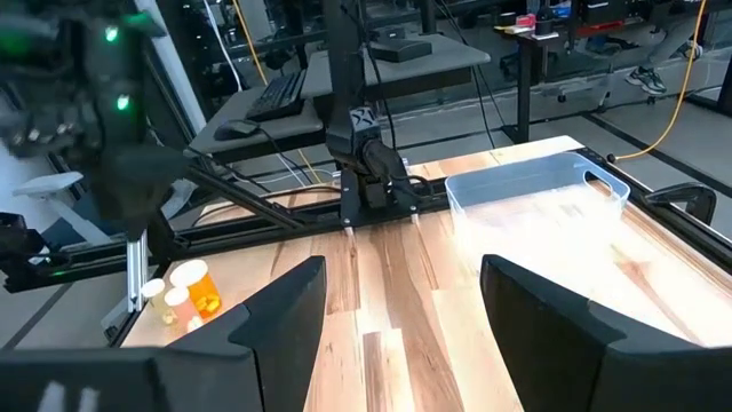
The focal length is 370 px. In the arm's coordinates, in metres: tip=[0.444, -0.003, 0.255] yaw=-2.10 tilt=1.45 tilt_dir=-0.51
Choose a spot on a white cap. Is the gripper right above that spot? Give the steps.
White cap: at (191, 270)
Where the gripper would land: below the image
Offset right in the image ≈ -0.278 m
Offset up in the image ≈ 0.293 m
Image right, in the arm's axes = (cos(yaw), sin(yaw)) = (cos(-2.10), sin(-2.10)) = (-0.505, -0.863)
Image up, in the arm's axes = (-sin(yaw), cos(yaw)) = (0.863, -0.505)
Move = offset right × image right + offset up × image up = -0.278 × (-0.505, -0.863) + 0.293 × (0.863, -0.505) = (0.393, 0.092) m
Target = tip + move = (0.444, -0.003) + (0.393, 0.092) = (0.837, 0.089) m
Distance to move = √(0.393² + 0.092²) = 0.404 m
Lined up (within 0.02 m)? 0.404 ≥ 0.02, so no
